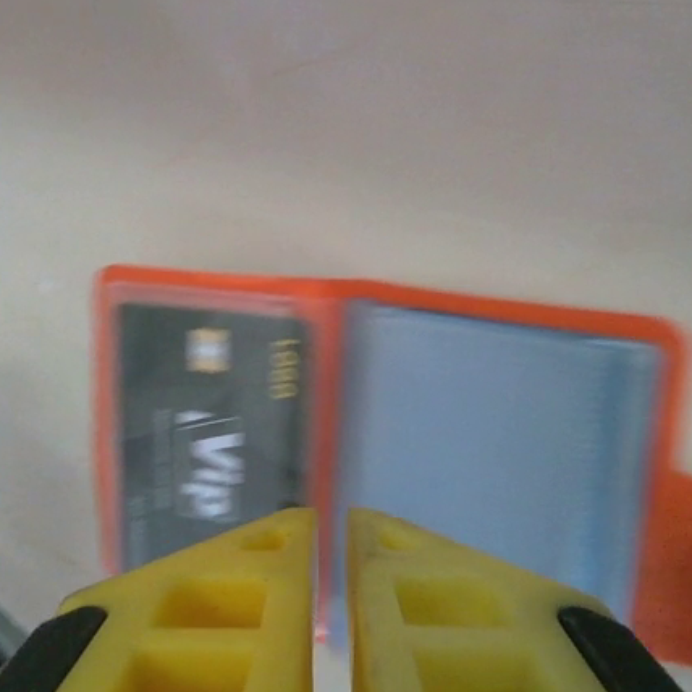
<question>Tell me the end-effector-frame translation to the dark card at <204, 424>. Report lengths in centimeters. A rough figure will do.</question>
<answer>3 centimetres left, 3 centimetres down, 7 centimetres forward.</answer>
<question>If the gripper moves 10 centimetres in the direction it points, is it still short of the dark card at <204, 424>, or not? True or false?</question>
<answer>False.</answer>
